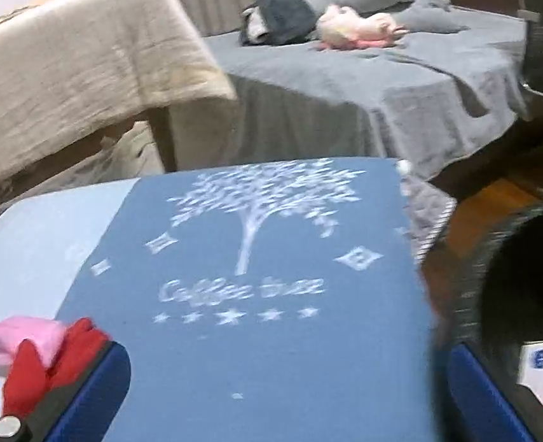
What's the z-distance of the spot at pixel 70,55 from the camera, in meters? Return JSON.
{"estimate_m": 0.59}
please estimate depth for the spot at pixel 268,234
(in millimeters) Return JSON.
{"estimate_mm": 355}
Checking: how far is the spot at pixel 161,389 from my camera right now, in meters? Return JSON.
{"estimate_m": 0.23}
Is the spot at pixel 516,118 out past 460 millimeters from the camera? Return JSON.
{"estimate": true}
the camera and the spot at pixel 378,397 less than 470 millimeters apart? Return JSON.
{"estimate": true}
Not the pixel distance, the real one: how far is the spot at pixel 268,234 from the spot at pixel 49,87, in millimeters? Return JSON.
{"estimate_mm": 532}
